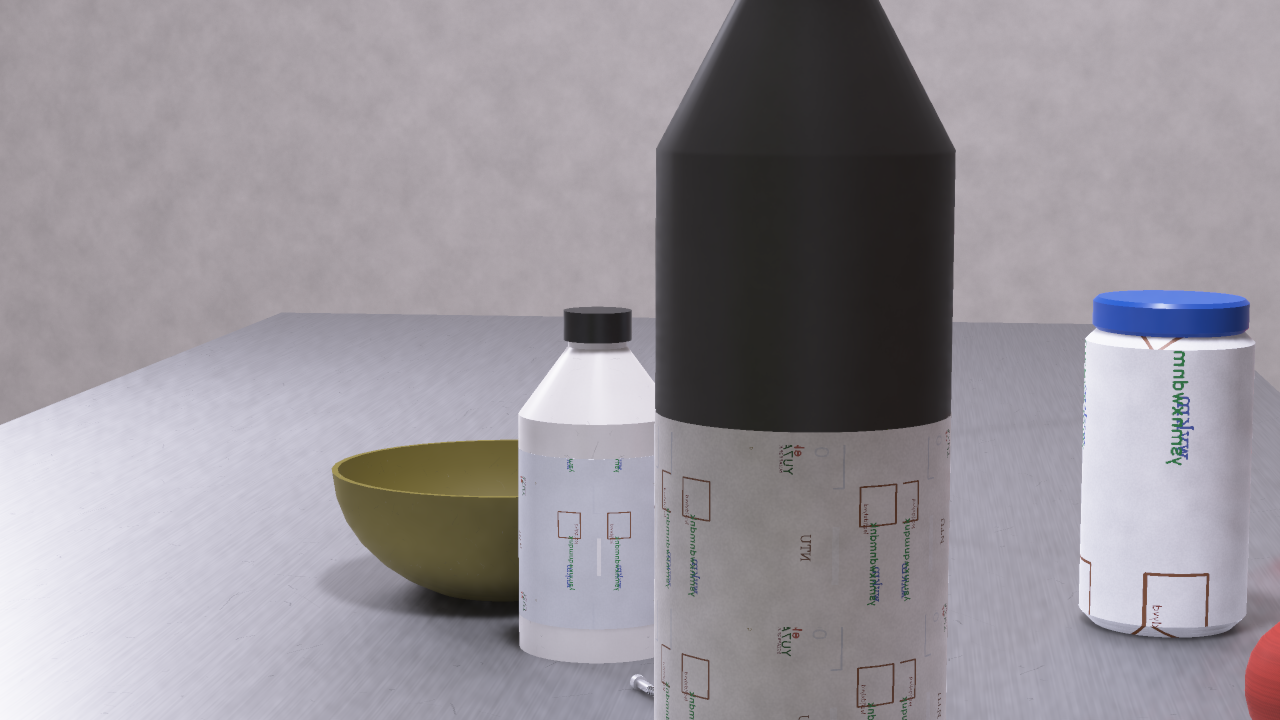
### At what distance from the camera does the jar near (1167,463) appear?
Roughly 109 centimetres from the viewpoint.

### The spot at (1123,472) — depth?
Looks like 110 centimetres.

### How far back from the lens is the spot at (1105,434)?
Roughly 110 centimetres from the viewpoint.

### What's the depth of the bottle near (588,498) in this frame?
It's 105 centimetres away.

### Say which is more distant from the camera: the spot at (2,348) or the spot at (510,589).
the spot at (2,348)

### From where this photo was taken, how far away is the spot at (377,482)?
The spot at (377,482) sits about 125 centimetres away.

